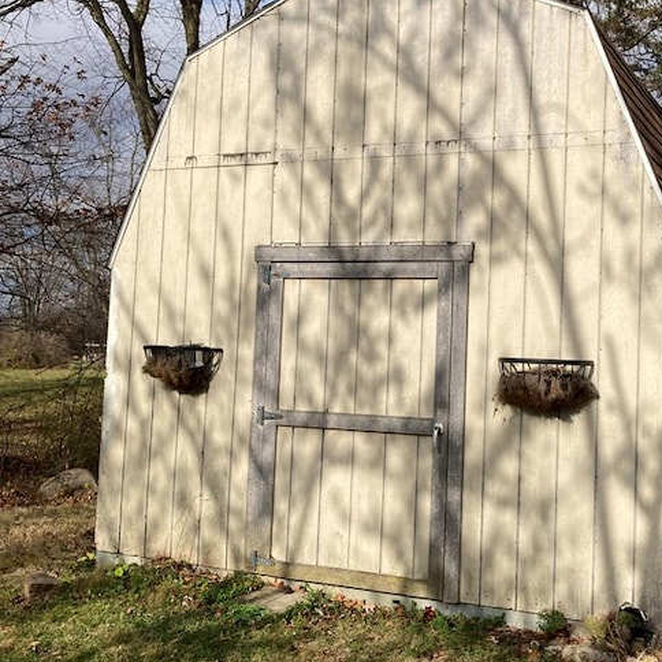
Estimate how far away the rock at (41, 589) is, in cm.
593.4
